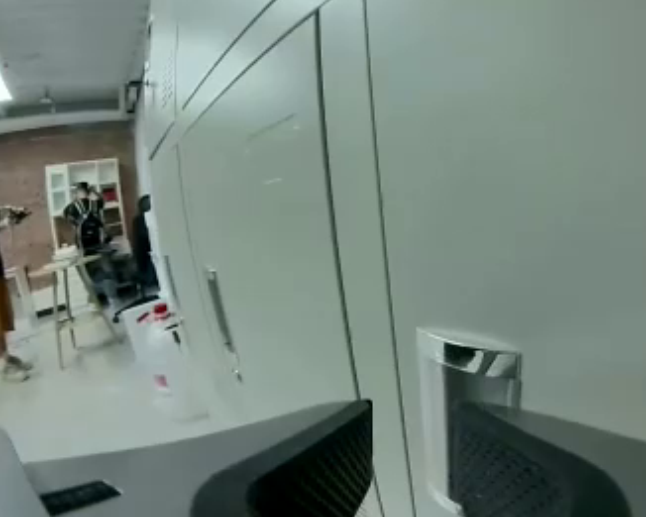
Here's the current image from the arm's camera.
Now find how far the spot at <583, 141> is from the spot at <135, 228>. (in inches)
about 128.5 inches
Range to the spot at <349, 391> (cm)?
about 16.6 centimeters
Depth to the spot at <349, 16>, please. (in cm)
about 11.0 centimeters
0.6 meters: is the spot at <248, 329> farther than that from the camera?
no
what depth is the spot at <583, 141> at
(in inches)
about 2.2 inches
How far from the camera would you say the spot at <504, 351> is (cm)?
about 8.6 centimeters
